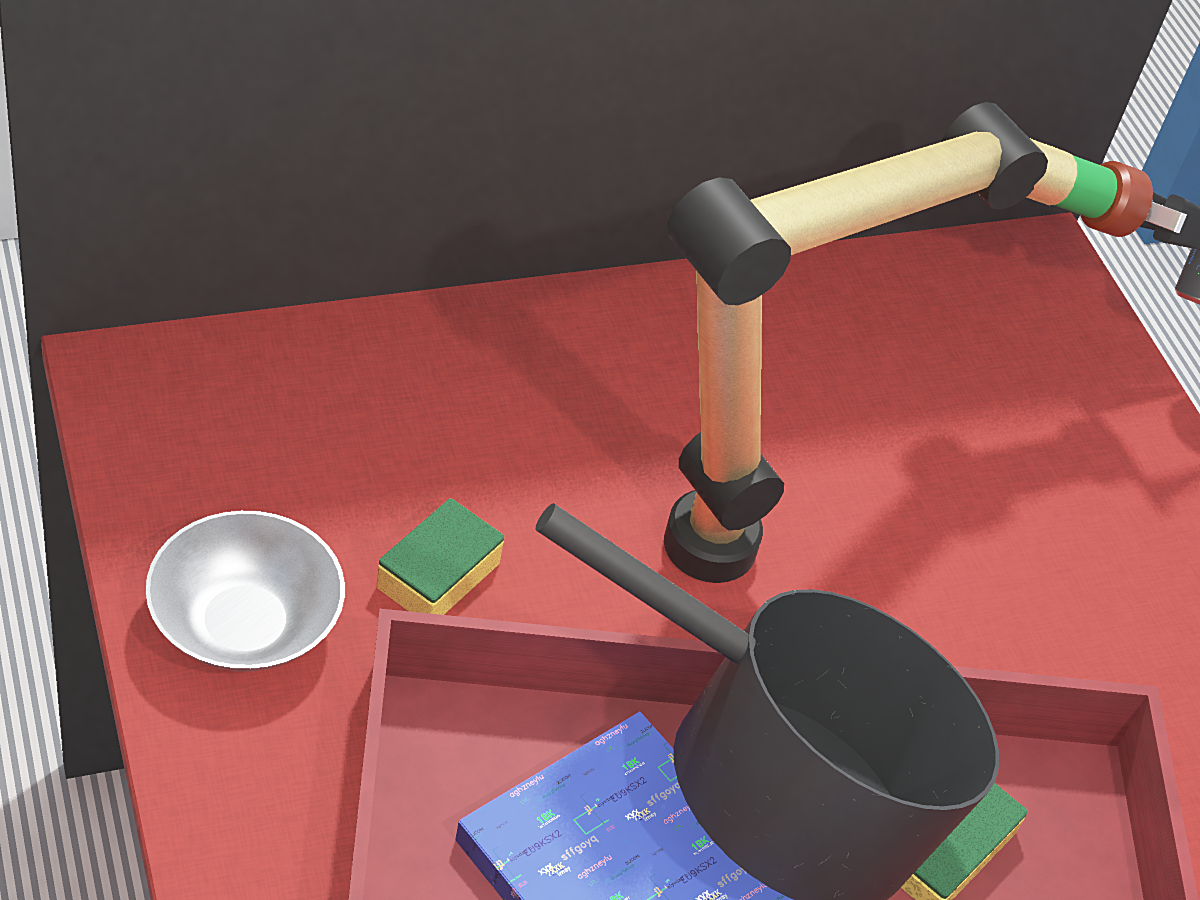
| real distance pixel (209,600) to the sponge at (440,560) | 0.2 metres. |
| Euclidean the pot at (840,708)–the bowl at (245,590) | 0.5 metres. |
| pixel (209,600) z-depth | 1.6 metres. |
